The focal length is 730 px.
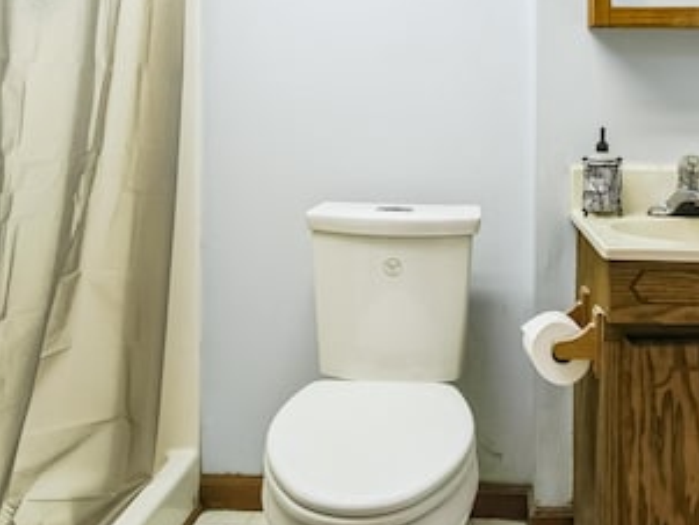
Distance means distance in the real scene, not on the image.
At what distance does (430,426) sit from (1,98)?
2.82ft

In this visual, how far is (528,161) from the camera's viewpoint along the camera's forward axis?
1789 millimetres

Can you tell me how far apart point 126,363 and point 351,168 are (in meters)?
0.68

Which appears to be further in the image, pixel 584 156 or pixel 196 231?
pixel 196 231

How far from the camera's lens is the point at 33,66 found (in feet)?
4.04

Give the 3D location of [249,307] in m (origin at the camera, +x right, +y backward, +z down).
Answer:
(-0.25, -2.02, 0.11)

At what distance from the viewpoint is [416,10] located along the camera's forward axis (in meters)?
1.81

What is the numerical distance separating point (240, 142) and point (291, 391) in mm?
664

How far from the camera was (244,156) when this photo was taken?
1954mm

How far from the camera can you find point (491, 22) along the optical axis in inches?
69.8

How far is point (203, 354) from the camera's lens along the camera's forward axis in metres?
2.06

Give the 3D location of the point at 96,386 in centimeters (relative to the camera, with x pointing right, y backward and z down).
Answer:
(-49, -161, 24)

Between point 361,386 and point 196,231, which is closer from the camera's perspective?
point 361,386

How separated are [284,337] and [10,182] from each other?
3.06 feet

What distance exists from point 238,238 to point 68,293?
0.59m

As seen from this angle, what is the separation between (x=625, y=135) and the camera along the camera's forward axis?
1.63 m

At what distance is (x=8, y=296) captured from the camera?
125cm

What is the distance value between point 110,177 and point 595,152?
1.05 metres

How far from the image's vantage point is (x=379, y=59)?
185 cm

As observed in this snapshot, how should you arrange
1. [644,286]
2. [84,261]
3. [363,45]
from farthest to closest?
[363,45] → [84,261] → [644,286]

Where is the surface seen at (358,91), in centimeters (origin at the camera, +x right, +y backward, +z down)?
(3, -187, -44)

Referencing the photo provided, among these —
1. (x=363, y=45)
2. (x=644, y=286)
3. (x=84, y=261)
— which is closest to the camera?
(x=644, y=286)

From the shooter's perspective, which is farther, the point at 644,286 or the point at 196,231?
the point at 196,231
